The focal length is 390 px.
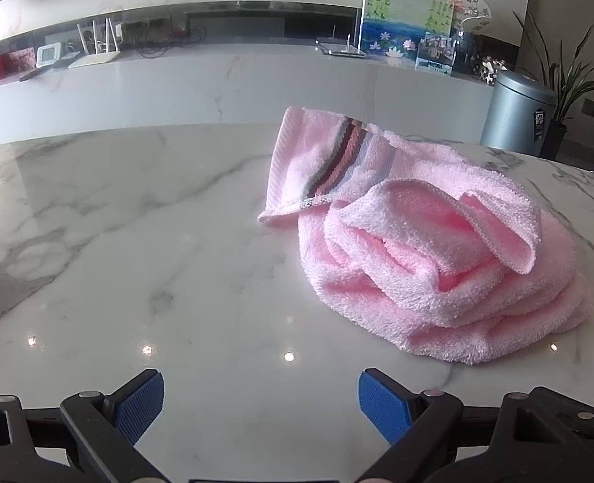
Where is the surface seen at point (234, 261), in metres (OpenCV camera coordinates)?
(-0.039, 0.012, 0.242)

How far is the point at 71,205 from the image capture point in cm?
28.4

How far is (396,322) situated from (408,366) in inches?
0.92

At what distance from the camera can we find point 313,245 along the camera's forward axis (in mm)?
236

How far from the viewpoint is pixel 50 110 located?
123.7 cm

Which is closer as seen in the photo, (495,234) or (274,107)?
(495,234)

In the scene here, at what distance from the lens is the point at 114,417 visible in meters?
0.087

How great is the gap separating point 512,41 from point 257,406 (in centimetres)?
189.8

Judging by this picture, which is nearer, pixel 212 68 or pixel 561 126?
pixel 212 68

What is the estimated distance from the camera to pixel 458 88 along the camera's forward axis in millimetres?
1324

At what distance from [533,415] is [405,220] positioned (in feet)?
0.352

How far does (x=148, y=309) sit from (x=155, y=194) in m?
0.127

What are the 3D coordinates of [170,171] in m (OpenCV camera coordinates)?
(-0.112, -0.065, 0.332)

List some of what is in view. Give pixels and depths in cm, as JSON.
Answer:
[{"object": "pink terry towel", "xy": [436, 244], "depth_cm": 17.2}, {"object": "grey bin", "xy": [520, 111], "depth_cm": 114.5}, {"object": "white marble table", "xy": [99, 248], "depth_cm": 24.3}, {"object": "long white counter", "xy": [202, 77], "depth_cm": 126.6}]

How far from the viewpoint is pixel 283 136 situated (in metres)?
0.300

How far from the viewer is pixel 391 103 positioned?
53.77 inches

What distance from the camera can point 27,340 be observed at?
177 millimetres

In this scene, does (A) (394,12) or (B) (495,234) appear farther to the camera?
(A) (394,12)
